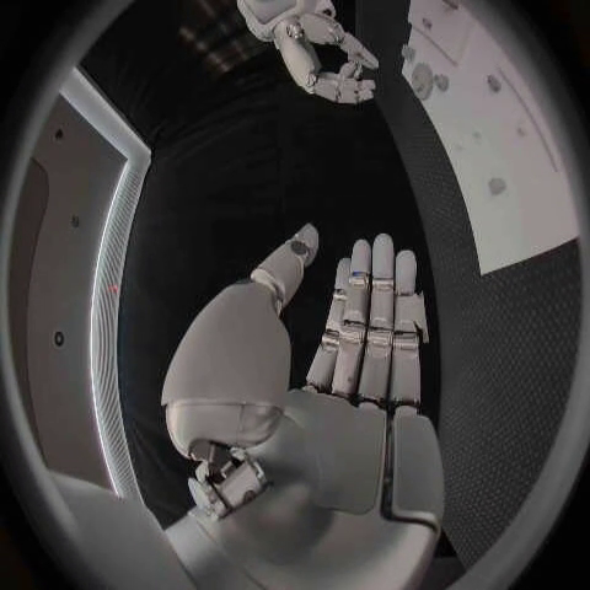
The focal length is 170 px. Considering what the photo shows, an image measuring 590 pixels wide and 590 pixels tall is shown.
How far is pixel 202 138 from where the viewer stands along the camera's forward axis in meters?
0.779

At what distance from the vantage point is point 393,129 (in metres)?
0.293

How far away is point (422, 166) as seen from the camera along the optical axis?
0.766 feet

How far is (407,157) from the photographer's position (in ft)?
0.904

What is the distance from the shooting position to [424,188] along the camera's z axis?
0.245 m
